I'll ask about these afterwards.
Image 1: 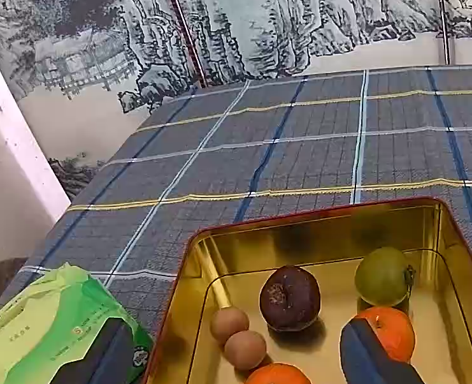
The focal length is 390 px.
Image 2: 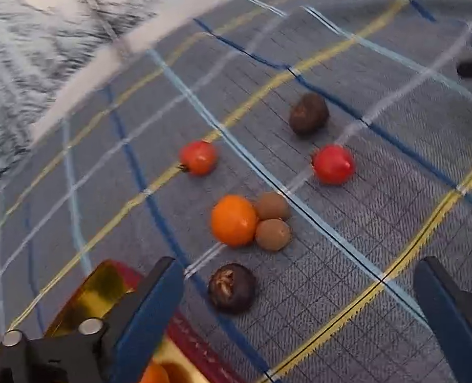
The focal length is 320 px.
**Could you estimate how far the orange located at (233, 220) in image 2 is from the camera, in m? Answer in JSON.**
{"value_m": 0.234}

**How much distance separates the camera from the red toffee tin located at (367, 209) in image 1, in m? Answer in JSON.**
{"value_m": 0.247}

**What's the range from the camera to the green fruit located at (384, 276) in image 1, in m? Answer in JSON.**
{"value_m": 0.218}

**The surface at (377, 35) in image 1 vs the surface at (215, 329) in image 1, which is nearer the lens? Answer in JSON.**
{"value": "surface at (215, 329) in image 1"}

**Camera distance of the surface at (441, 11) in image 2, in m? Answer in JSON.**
{"value_m": 0.299}

